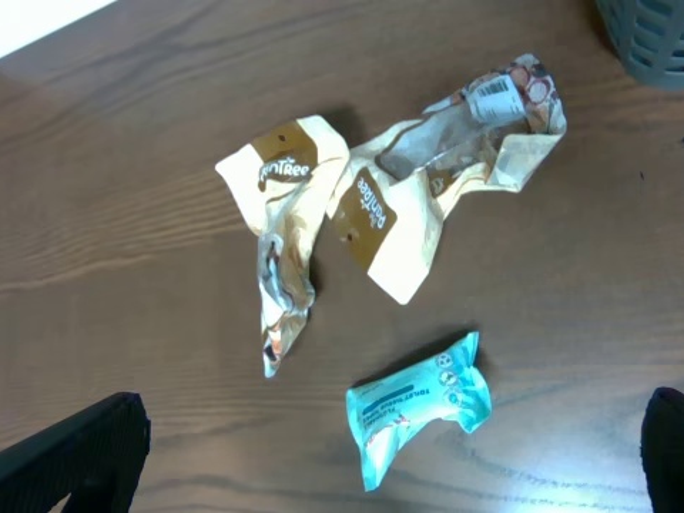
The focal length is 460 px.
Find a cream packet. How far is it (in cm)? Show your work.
Location: (480, 140)
Opposite edges: (353, 252), (542, 65)
Size in pixels = sqrt((542 - 353)^2 + (252 - 65)^2) = 266 px
Physical size: about 21.8 cm
Distance = focal length * physical size / size in pixels = 460 * 21.8 / 266 = 37.7 cm
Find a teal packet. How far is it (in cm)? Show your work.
Location: (439, 389)
Opposite edges: (357, 441), (484, 381)
Size in pixels = sqrt((484 - 357)^2 + (441 - 381)^2) = 140 px
Physical size: about 10.7 cm
Distance = focal length * physical size / size in pixels = 460 * 10.7 / 140 = 35.2 cm
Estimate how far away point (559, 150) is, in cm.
37.6
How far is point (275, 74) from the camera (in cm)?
48.8
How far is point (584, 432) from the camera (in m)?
0.339
